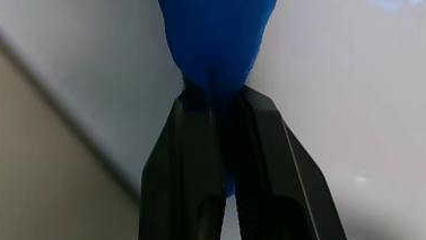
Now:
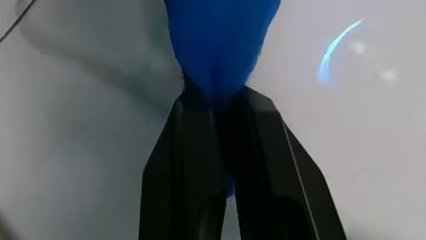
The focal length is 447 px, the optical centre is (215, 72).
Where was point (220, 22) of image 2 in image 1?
moved
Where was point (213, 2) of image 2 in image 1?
moved
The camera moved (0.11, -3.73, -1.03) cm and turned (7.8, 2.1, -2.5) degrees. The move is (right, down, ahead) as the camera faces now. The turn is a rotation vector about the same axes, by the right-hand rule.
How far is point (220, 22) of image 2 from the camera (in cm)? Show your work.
Same point in image 1: it moved, so can't triangulate
Depth by eye: about 12.1 cm
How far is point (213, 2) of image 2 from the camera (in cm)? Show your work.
Same point in image 1: it moved, so can't triangulate
Depth by eye: about 12.1 cm
